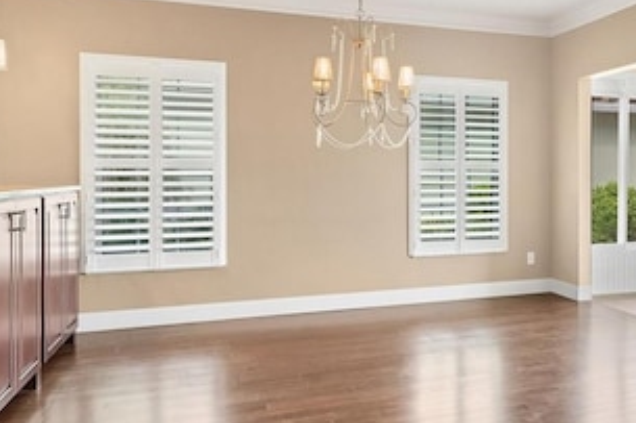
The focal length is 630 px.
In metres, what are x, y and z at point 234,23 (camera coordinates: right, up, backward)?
(-0.68, 1.65, -5.68)

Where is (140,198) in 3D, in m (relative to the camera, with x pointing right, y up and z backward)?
(-1.40, 0.12, -5.59)

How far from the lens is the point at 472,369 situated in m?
4.02

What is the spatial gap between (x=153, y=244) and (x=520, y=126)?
145 inches

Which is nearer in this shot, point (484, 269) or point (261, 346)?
point (261, 346)

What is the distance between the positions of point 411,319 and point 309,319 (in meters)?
0.89

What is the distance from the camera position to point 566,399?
3415 mm

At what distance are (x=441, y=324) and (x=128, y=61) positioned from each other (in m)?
3.39

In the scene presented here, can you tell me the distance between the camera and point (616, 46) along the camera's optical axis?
16.9 feet

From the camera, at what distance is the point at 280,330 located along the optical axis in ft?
17.4

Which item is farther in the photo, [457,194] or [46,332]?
[457,194]

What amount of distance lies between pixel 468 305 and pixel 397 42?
8.63 feet

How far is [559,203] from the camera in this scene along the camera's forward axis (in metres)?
6.21

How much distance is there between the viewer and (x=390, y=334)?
5.00 m

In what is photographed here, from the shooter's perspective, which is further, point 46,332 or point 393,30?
point 393,30

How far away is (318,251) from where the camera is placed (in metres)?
5.92

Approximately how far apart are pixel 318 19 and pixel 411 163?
159 cm

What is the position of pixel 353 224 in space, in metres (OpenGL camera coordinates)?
(0.37, -0.11, -5.97)

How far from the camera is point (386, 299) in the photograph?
6.05 metres

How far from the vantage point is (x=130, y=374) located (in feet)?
14.3

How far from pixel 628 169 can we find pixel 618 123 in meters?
0.52
